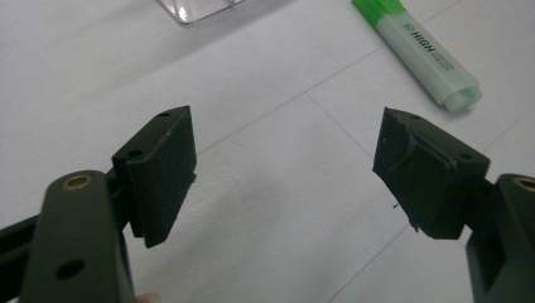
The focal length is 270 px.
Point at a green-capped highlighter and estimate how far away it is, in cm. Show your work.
Location: (448, 81)
Endpoints: (404, 61), (430, 35)
Apparent size = sqrt((430 - 404)**2 + (61 - 35)**2) = 37 px
Actual size ~ 2.4 cm
Depth = focal length * actual size / apparent size = 270 * 2.4 / 37 = 17.5 cm
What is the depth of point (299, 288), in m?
0.117
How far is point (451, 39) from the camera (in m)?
0.199
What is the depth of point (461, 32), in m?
0.204
